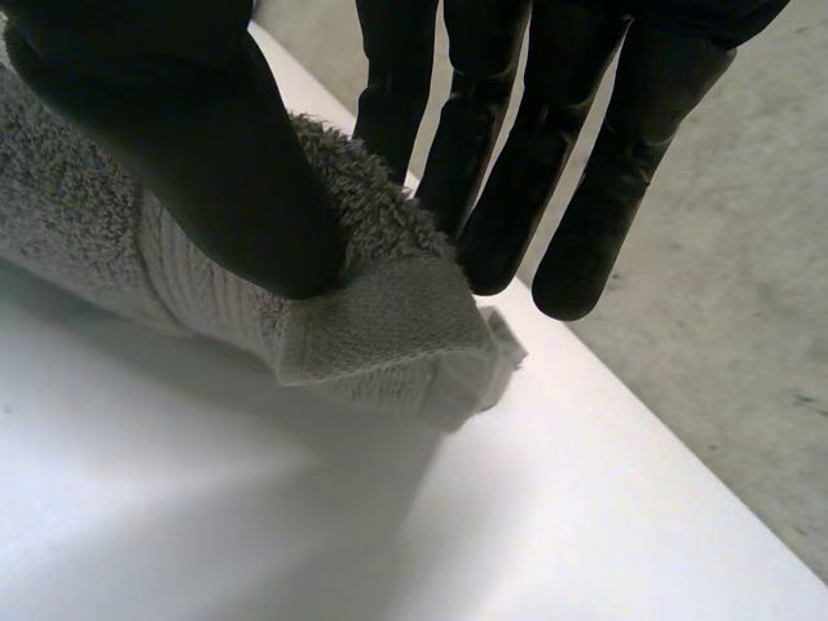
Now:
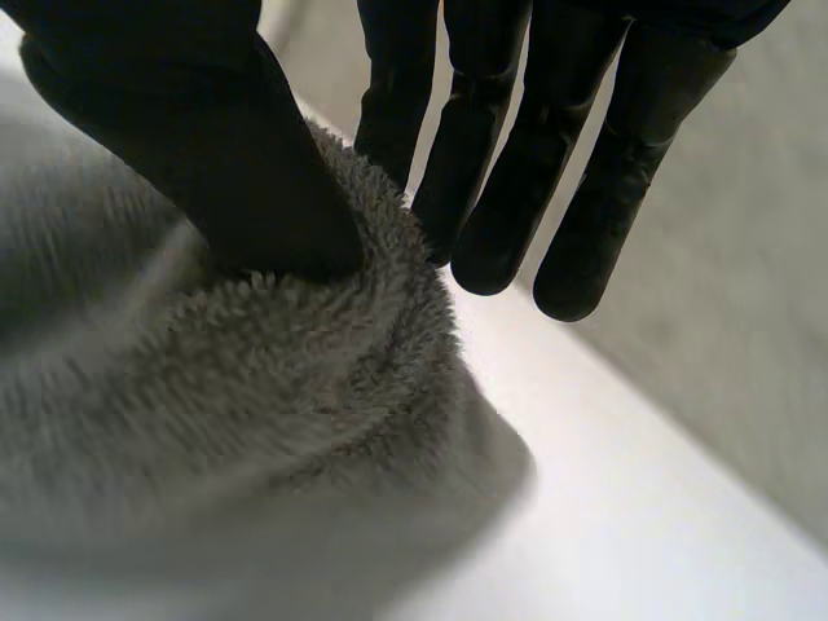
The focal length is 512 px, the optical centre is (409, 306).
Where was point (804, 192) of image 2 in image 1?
[771, 158]
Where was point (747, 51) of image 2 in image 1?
hidden
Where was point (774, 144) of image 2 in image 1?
[743, 106]
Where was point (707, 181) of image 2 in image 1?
[672, 146]
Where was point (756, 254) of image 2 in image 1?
[717, 224]
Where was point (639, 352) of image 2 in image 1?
[593, 327]
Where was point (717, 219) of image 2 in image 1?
[680, 186]
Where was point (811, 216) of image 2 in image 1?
[777, 185]
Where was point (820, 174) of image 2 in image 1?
[789, 138]
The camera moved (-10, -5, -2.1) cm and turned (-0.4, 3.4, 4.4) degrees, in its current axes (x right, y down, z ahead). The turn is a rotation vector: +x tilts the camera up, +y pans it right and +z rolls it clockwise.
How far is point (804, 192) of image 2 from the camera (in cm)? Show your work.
Same point in image 1: (771, 158)
Lens distortion: small
Corrected for the turn = (771, 158) rotated by (0.4, -3.4, -4.4) degrees = (716, 135)
Disparity in x = 716 − 804 = -88 px
Pixels from centre = 716 − 409 = 307 px
Depth = (focal length × move right − pixels from centre × move ahead) / disparity = (512 × (-10) − 307 × (-2.1)) / (-88) = (-5120 − (-644.7)) / (-88) = -4475.3 / (-88) = 50.9 cm
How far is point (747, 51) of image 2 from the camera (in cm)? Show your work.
Same point in image 1: hidden, so can't triangulate
Estimated depth ≈ 51.8 cm
